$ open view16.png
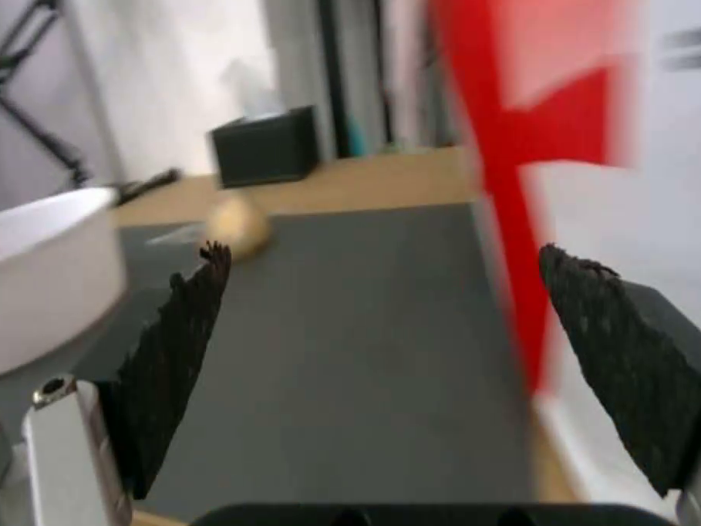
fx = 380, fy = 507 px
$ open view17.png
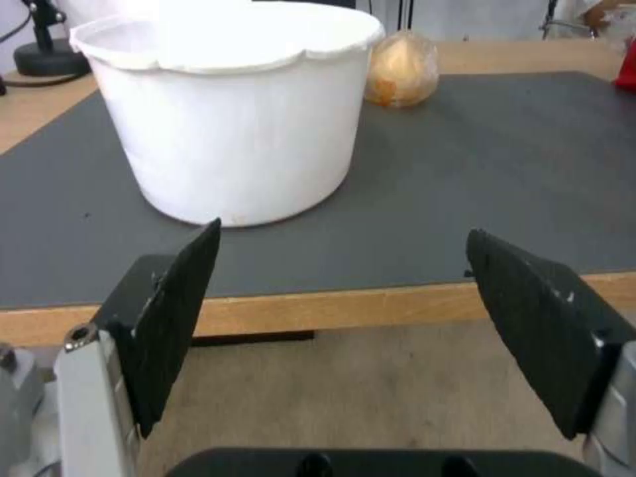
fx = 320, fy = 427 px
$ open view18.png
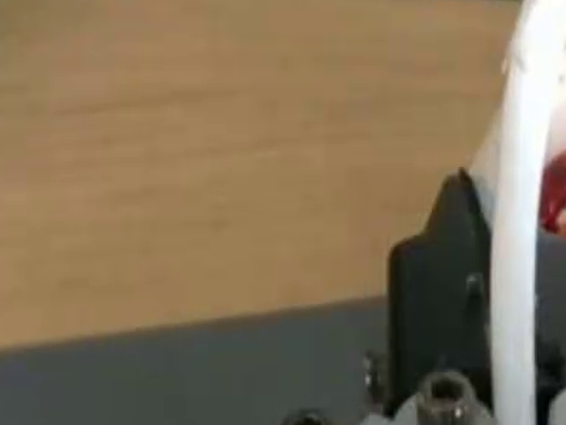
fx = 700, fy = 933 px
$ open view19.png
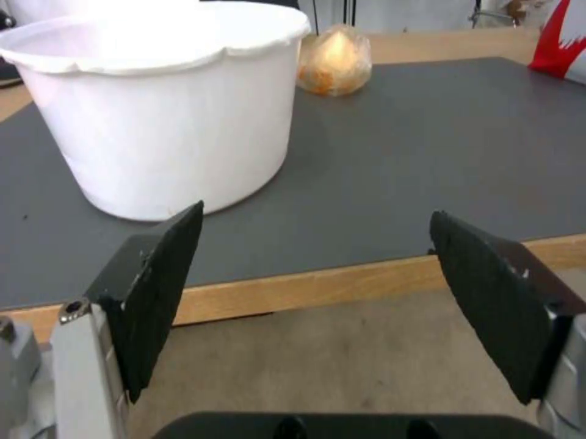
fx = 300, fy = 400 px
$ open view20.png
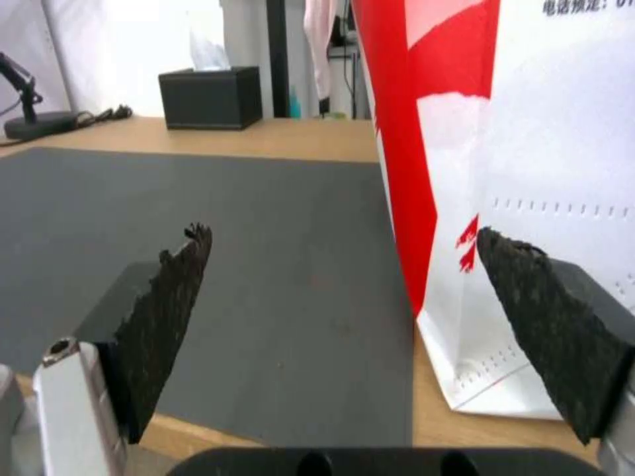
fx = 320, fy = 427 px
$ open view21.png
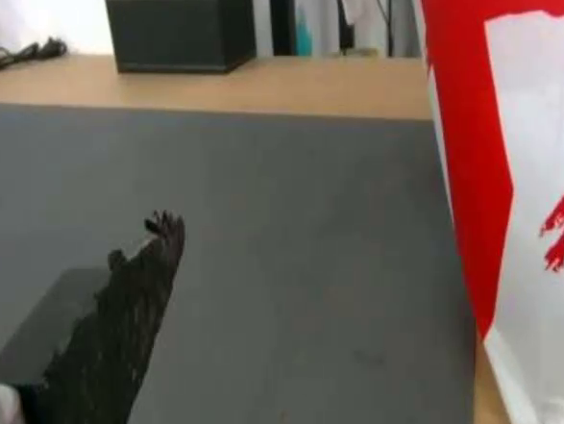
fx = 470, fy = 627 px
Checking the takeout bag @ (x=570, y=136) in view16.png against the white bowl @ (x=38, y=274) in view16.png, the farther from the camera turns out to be the white bowl.
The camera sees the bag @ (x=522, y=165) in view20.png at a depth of 0.16 meters.
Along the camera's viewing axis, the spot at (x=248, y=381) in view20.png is 0.22 meters out.
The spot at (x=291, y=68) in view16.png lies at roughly 0.91 meters from the camera.
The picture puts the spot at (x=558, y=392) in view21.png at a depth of 0.20 meters.
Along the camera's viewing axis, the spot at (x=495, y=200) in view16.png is 0.22 meters out.
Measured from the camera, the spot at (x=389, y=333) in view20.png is 0.25 meters away.
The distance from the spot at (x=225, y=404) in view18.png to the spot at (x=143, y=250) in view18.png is 0.11 meters.
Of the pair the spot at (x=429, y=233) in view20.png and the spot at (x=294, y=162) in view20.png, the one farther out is the spot at (x=294, y=162) in view20.png.
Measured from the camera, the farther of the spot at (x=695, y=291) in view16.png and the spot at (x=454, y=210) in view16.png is the spot at (x=454, y=210) in view16.png.
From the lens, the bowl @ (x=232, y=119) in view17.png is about 0.19 meters away.
